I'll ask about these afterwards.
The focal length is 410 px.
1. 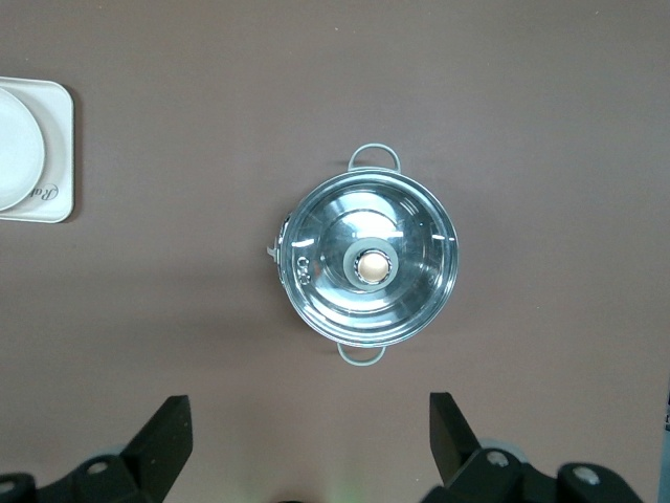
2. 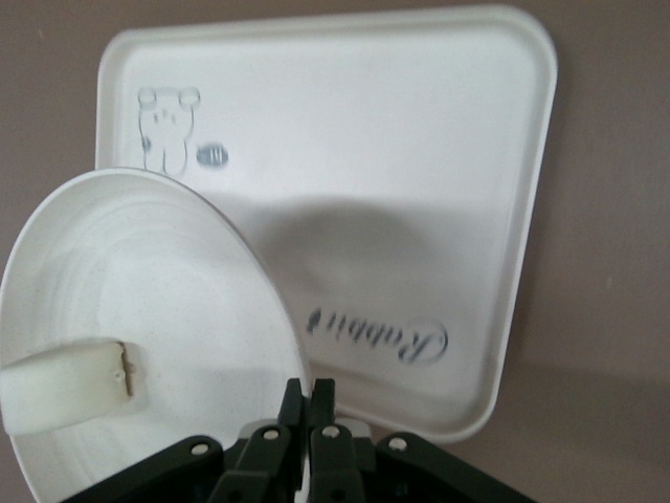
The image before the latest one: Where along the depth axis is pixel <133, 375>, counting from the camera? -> 70 cm
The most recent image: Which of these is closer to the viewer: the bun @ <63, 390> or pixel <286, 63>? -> The bun @ <63, 390>
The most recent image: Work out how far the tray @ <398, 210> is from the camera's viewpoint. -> 22 cm
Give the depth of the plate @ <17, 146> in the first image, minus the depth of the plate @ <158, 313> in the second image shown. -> 43 cm
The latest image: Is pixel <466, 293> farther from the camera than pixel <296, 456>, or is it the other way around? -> Pixel <466, 293>
